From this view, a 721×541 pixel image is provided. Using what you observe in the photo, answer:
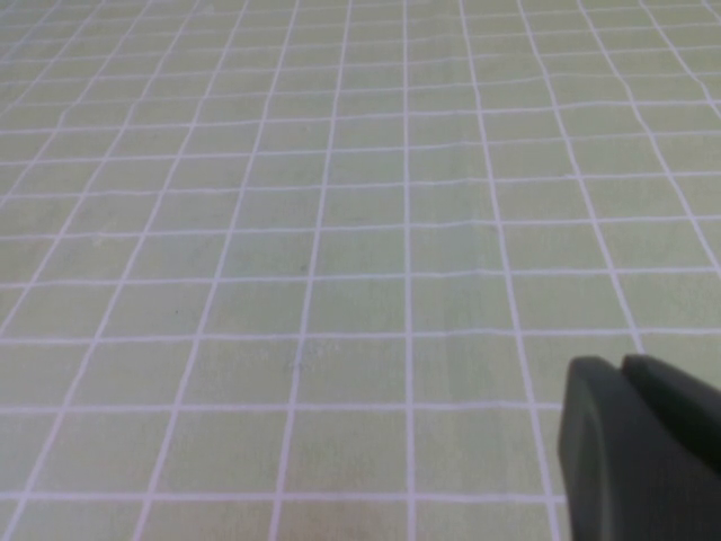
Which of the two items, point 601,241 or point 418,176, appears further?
point 418,176

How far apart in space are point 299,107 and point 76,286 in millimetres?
221

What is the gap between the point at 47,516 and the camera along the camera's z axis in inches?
10.14

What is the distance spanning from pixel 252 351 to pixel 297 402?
0.040 m

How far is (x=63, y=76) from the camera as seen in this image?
1.904ft

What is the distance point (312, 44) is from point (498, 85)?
0.178m

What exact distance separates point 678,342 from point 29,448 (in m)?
0.278

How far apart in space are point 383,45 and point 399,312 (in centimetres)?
33.3

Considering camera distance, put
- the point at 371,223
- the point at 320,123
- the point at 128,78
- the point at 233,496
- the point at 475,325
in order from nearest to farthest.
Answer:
the point at 233,496 → the point at 475,325 → the point at 371,223 → the point at 320,123 → the point at 128,78

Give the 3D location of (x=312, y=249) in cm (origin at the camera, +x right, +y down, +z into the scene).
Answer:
(-2.5, -1.9, 37.1)

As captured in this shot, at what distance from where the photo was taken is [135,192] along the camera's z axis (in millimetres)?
431

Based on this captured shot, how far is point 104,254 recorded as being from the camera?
15.10 inches

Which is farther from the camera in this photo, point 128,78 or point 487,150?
point 128,78

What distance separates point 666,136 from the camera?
0.432m

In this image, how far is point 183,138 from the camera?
0.482 m

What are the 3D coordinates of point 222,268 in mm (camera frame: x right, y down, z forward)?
(-72, -9, 364)

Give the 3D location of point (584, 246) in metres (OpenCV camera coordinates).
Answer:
(0.117, -0.020, 0.357)

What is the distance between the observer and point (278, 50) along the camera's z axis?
591 mm

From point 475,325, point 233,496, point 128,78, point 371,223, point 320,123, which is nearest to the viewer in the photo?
point 233,496

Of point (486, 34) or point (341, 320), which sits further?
point (486, 34)

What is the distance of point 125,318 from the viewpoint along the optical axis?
1.116 ft

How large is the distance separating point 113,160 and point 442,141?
221 millimetres

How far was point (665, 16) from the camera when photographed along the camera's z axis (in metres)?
0.579
